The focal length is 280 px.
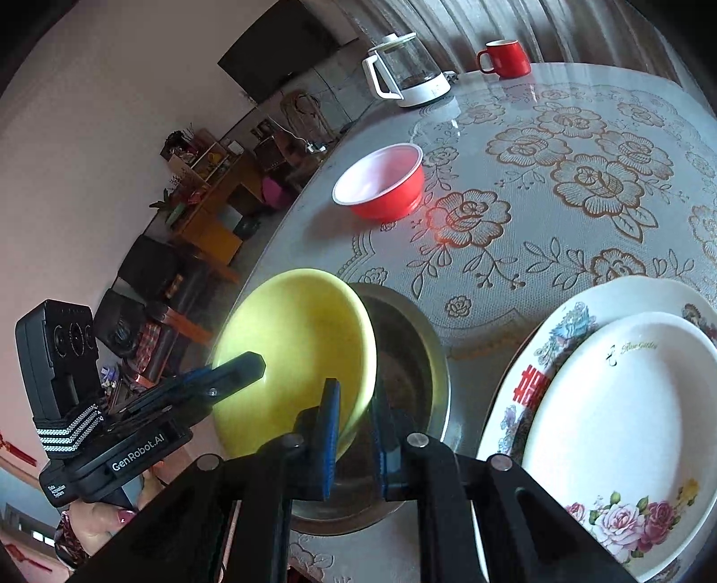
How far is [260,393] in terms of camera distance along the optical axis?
6.89 inches

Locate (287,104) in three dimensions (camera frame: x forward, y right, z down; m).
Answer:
(1.782, -0.553, -1.760)

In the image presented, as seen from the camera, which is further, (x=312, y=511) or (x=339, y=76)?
(x=339, y=76)

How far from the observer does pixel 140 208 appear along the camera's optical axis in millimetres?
2081

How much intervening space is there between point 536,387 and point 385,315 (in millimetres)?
109

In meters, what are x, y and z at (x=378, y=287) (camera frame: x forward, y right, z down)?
(0.191, 0.018, -0.018)

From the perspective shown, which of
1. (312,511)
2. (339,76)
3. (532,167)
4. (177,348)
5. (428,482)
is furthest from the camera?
(177,348)

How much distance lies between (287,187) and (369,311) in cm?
266.0

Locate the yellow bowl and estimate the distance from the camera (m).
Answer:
(295,350), 0.182 m

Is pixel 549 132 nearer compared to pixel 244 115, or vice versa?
pixel 549 132

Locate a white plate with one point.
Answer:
(628,422)

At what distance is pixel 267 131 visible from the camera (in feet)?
6.957

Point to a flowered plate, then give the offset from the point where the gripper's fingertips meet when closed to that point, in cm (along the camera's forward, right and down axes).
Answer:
(529, 385), offset (-1.2, 9.0, 0.1)

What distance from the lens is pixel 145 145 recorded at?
194.5cm

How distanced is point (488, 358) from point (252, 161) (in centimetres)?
310.1

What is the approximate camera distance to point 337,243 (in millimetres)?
347

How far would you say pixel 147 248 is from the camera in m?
2.136

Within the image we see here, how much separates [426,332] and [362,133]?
0.572 metres

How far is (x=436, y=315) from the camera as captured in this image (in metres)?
0.216

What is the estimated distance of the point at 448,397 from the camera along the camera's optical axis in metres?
0.127
